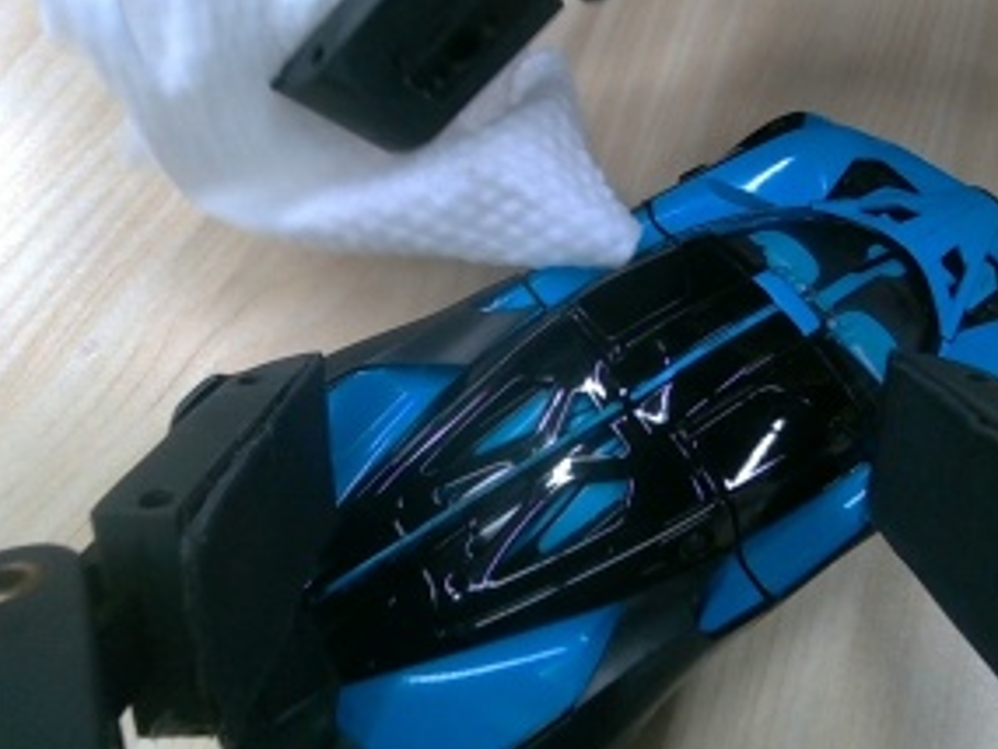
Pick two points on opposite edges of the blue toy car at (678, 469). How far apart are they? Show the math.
Physical span ≈ 5.6 cm
Edges: (574, 272), (755, 615)
Span in the image = √((755 − 574)² + (615 − 272)²) = 388 px
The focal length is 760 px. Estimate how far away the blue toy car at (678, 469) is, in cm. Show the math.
Distance = focal length × physical span ÷ span in the image = 760 × 5.6 ÷ 388 = 11.0 cm
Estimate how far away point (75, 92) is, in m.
0.173
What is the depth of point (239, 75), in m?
0.110
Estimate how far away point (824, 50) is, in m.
0.185
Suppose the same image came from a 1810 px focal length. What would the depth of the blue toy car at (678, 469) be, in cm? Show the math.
Distance = focal length × physical span ÷ span in the image = 1810 × 5.6 ÷ 388 = 26.1 cm
